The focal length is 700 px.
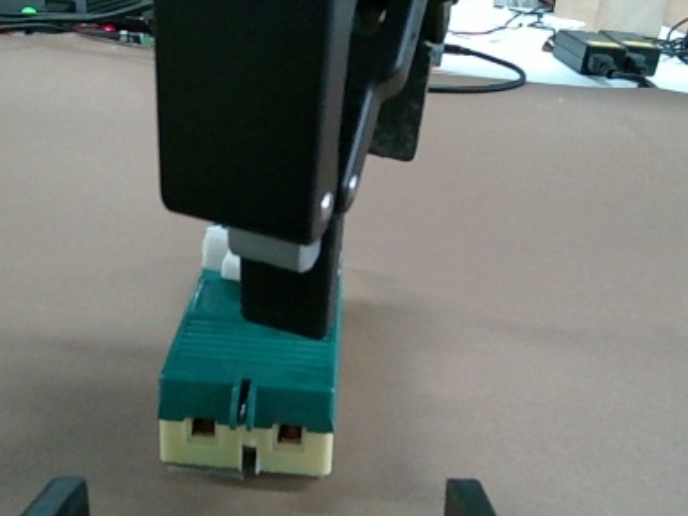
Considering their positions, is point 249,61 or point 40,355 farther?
point 40,355

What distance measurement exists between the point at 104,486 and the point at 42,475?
0.054 feet

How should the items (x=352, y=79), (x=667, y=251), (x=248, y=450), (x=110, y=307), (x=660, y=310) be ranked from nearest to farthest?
(x=352, y=79) → (x=248, y=450) → (x=110, y=307) → (x=660, y=310) → (x=667, y=251)

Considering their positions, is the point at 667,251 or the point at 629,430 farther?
the point at 667,251

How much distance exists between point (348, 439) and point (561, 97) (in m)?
0.472

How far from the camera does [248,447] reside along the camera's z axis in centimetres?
17.3

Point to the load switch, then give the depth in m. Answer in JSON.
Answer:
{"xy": [251, 387], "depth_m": 0.164}

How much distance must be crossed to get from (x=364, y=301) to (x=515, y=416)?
75 millimetres

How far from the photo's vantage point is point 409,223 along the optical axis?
330 mm

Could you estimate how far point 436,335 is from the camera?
0.242 m

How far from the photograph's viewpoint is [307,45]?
0.366 ft

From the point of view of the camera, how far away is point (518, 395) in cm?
21.6

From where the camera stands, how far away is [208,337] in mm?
179

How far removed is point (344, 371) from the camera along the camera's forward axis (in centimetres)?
21.9

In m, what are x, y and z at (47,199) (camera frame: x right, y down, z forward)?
(-0.138, -0.027, 0.320)

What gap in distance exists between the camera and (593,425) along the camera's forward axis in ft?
0.675

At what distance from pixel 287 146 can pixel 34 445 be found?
115 millimetres

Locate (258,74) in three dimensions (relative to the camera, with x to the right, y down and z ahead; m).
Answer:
(-0.014, -0.031, 0.116)
